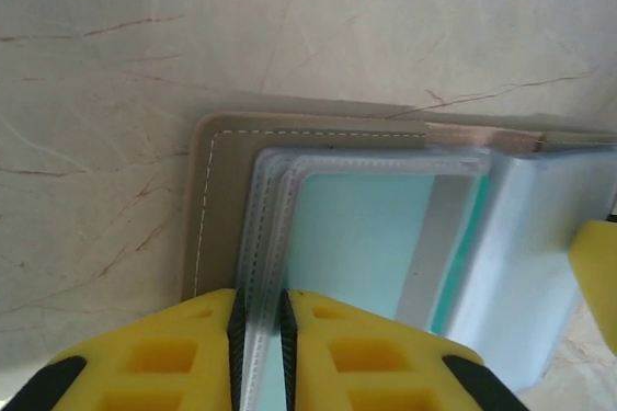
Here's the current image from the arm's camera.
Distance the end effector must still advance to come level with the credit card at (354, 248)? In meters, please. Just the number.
0.015
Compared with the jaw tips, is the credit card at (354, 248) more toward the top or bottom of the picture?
top
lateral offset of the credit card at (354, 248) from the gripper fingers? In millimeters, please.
right by 22
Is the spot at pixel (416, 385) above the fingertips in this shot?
no
